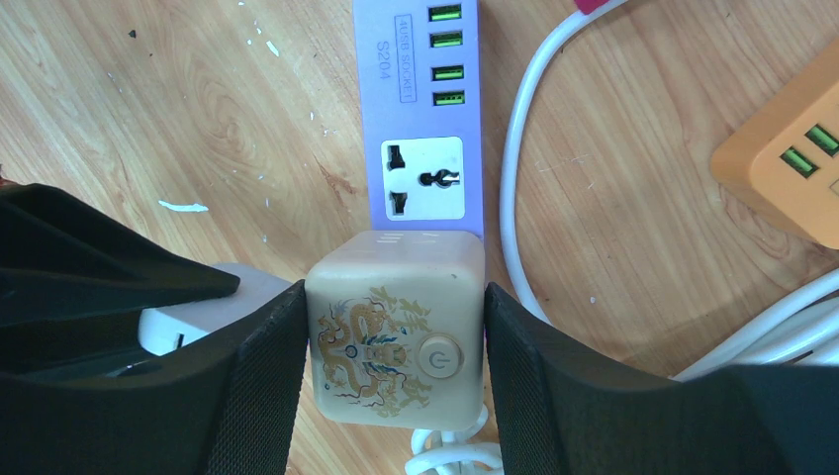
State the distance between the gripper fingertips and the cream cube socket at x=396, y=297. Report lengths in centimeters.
2.2 cm

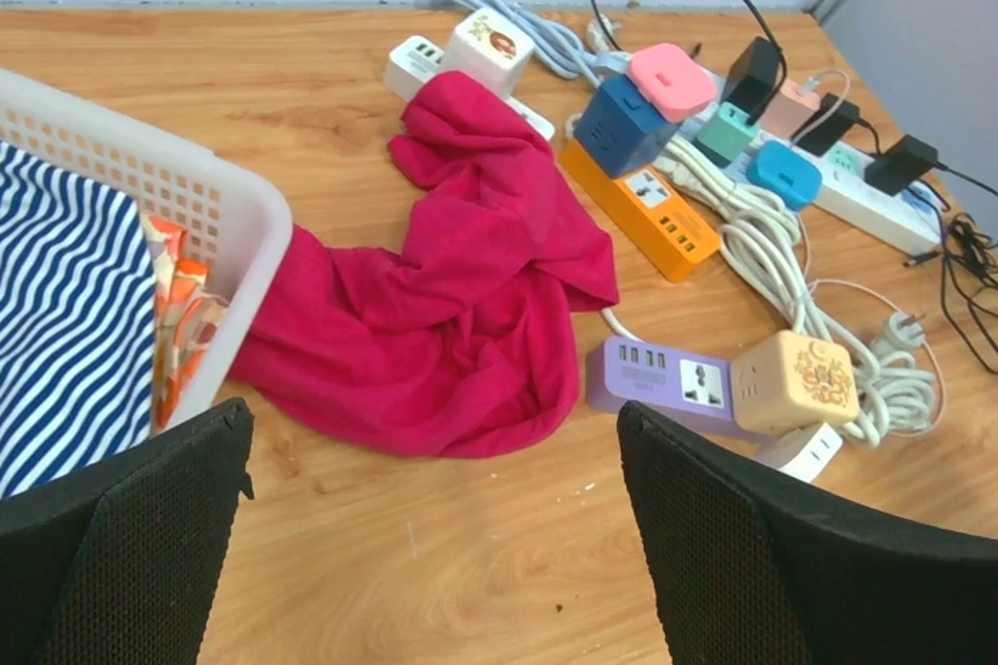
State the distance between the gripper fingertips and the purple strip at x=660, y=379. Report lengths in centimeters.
34.5 cm

